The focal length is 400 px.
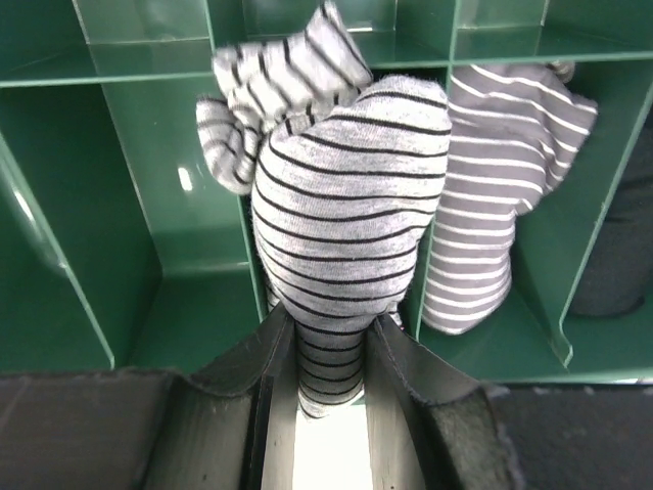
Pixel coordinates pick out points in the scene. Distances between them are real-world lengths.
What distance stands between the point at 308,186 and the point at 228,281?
0.413 ft

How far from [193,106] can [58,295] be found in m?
0.117

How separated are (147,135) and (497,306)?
171 mm

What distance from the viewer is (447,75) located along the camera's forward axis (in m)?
0.108

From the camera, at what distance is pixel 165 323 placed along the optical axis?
0.188m

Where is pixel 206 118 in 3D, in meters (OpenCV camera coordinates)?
(-0.032, -0.034, 0.109)

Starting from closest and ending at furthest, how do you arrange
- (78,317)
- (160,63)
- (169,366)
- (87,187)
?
(160,63) → (87,187) → (169,366) → (78,317)

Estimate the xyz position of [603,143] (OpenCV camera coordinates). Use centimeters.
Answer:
(9.2, -3.4, 13.0)

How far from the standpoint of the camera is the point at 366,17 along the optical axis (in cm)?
15.2

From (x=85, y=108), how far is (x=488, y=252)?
0.160 metres

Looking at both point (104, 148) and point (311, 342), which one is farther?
point (104, 148)

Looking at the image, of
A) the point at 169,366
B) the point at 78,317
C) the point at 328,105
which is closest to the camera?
the point at 328,105

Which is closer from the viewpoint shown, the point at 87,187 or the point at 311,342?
the point at 311,342

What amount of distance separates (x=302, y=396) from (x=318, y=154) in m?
0.079

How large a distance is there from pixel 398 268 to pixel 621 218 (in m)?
0.101

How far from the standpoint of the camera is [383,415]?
0.250 feet

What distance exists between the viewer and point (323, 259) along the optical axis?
0.345 feet

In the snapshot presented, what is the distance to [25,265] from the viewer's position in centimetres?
19.1

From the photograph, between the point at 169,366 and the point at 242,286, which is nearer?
the point at 169,366

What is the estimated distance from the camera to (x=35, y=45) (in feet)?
0.414

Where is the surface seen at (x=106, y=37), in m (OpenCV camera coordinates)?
(-0.082, -0.078, 0.152)

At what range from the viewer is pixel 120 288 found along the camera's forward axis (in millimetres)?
167

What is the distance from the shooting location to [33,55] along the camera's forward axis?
12.5 cm
